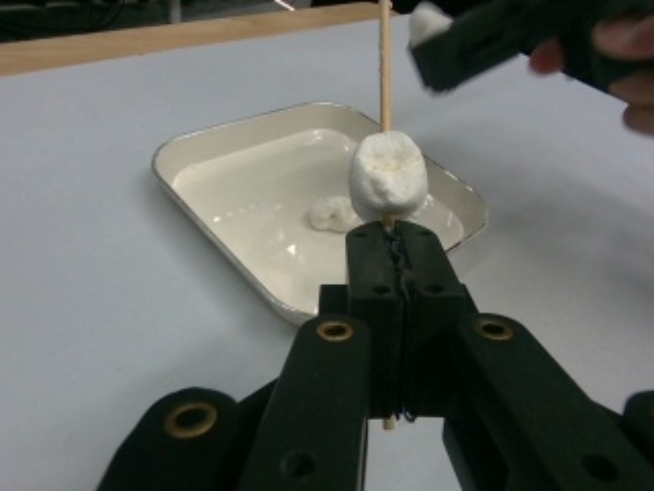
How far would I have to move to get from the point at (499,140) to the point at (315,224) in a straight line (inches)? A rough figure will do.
8
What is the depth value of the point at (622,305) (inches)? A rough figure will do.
10
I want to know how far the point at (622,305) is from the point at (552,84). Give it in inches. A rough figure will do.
13
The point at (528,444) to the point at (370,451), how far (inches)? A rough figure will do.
5
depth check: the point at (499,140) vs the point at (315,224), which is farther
point at (499,140)
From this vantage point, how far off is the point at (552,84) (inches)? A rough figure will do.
18
